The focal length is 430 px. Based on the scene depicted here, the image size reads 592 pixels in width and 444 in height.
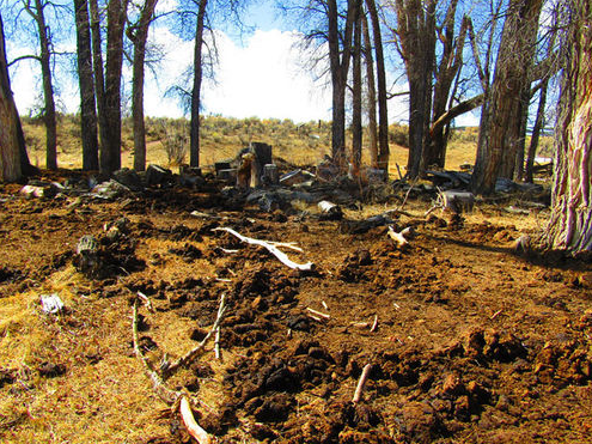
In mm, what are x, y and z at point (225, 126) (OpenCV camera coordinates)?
(-5461, -7406, 33391)

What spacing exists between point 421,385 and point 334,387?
1.87 feet

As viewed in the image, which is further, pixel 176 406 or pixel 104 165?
pixel 104 165

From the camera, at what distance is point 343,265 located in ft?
16.7

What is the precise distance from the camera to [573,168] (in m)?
5.05

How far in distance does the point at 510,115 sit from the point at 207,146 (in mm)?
17213

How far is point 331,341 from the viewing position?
3501mm

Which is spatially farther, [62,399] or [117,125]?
[117,125]

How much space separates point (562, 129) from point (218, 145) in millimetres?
20992

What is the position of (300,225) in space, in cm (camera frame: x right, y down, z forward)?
(8, 5, 704)

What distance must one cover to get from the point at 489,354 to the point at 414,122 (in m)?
11.9

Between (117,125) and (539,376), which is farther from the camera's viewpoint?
(117,125)

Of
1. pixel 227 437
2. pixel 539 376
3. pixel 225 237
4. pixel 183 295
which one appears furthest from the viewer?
pixel 225 237

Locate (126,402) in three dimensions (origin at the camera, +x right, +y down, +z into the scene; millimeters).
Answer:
(-1100, 1167, 2819)

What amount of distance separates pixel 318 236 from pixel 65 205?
4.98 m

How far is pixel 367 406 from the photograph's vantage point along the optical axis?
2.65m

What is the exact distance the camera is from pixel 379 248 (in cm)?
566

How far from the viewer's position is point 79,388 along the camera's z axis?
295 cm

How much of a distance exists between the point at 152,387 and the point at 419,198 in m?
7.60

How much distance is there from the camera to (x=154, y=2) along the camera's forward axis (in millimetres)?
10852

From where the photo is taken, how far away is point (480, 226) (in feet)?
22.1

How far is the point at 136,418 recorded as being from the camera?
105 inches

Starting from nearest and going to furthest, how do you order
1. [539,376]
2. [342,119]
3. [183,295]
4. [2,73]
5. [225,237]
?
[539,376]
[183,295]
[225,237]
[2,73]
[342,119]
